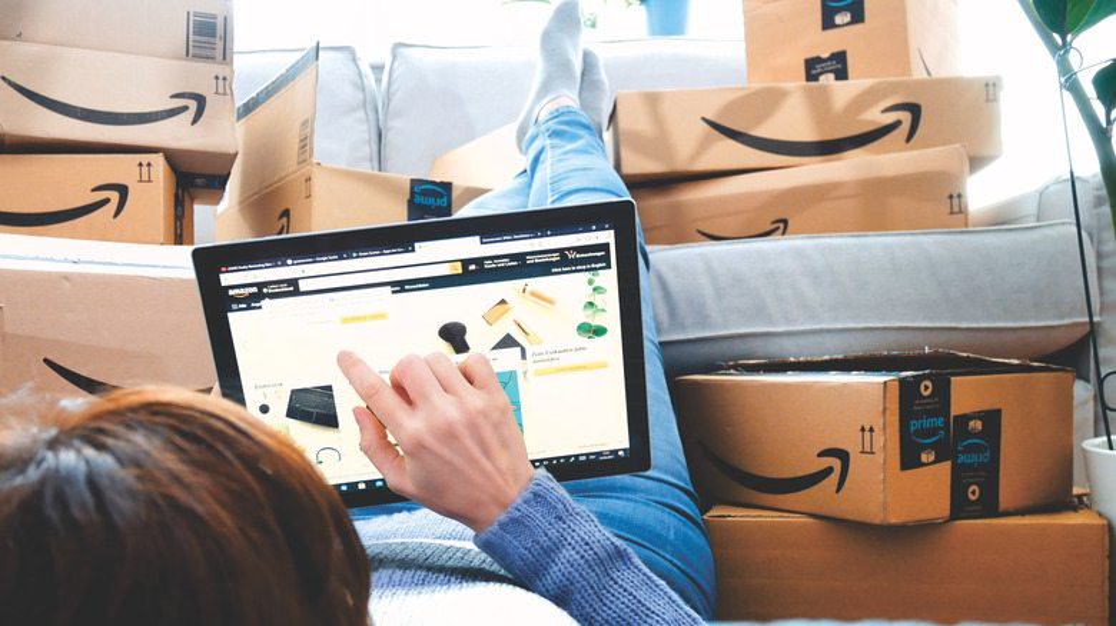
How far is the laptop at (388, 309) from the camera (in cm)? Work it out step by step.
Opposite edges: (218, 384), (644, 335)
Physical size ≈ 35.6 cm
Size in pixels = √((644 - 218)² + (384 - 335)²) = 429 px
Focal length ≈ 700 px
Distance = focal length · physical size / size in pixels = 700 · 35.6 / 429 = 58.1 cm
